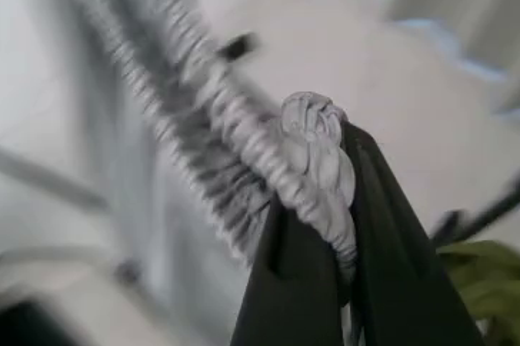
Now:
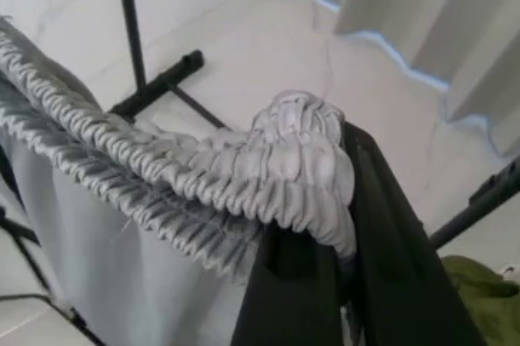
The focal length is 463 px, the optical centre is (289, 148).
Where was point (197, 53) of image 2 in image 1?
[253, 34]
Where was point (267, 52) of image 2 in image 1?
[318, 36]
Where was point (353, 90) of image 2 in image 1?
[402, 77]
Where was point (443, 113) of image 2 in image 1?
[489, 105]
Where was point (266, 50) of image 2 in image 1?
[317, 35]
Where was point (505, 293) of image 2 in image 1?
out of view
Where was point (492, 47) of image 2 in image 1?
out of view
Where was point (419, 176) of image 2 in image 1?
[464, 166]
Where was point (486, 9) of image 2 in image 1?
out of view
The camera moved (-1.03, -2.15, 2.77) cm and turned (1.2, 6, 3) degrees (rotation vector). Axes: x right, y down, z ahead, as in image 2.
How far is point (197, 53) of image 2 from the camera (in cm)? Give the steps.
Match in image 1: (253, 34)
Lens distortion: small
Corrected for the turn = (253, 34) rotated by (-1.2, -6, -3) degrees = (198, 46)
Parallax in y = 46 - 53 = -7 px, too small to triangulate
Estimated depth: about 122.7 cm
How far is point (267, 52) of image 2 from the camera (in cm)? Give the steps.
Match in image 1: (318, 36)
Lens distortion: small
Corrected for the turn = (318, 36) rotated by (-1.2, -6, -3) degrees = (264, 46)
Parallax in y = 46 - 52 = -6 px, too small to triangulate
Estimated depth: about 132.6 cm
